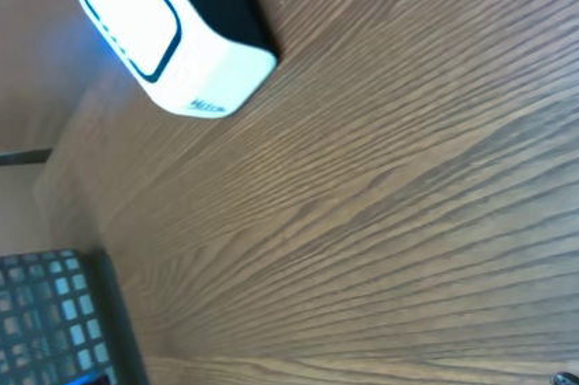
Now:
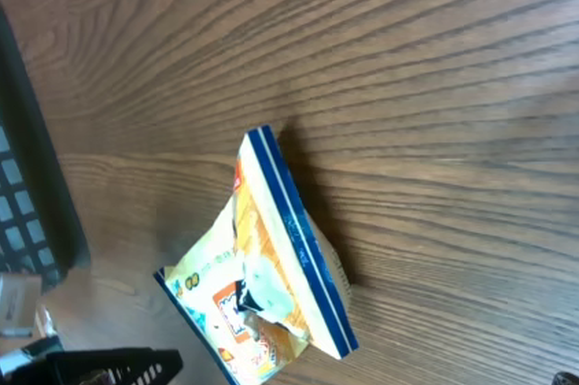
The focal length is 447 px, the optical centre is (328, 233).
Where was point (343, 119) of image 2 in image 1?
[325, 333]
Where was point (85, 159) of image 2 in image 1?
[161, 361]
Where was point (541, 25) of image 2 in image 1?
[416, 278]
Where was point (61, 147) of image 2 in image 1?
[144, 352]
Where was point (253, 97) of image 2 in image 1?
[269, 318]
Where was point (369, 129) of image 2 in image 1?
[341, 340]
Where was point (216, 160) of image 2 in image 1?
[251, 362]
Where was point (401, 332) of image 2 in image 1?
out of view
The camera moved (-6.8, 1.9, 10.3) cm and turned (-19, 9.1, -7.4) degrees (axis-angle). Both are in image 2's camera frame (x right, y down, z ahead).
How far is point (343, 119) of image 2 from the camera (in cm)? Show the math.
Same point in image 1: (325, 333)
Lens distortion: small
With the camera's turn undone = (325, 333) rotated by (19, -9.1, 7.4) degrees = (250, 178)
Disparity in x = 250 − 343 = -93 px
Pixels from centre = 250 − 328 = -78 px
Depth = (focal length × move right − pixels from centre × move ahead) ÷ disparity = (447 × (-6.8) − (-78) × 10.3) ÷ (-93) = (-3039.6 − (-803.4)) ÷ (-93) = -2236.2 ÷ (-93) = 24.0 cm
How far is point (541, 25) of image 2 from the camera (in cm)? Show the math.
Same point in image 1: (416, 278)
Lens distortion: small
With the camera's turn undone = (416, 278) rotated by (19, -9.1, 7.4) degrees = (348, 135)
Disparity in x = 348 − 541 = -193 px
Pixels from centre = 348 − 328 = 20 px
Depth = (focal length × move right − pixels from centre × move ahead) ÷ disparity = (447 × (-6.8) − 20 × 10.3) ÷ (-193) = (-3039.6 − 206) ÷ (-193) = -3245.6 ÷ (-193) = 16.8 cm
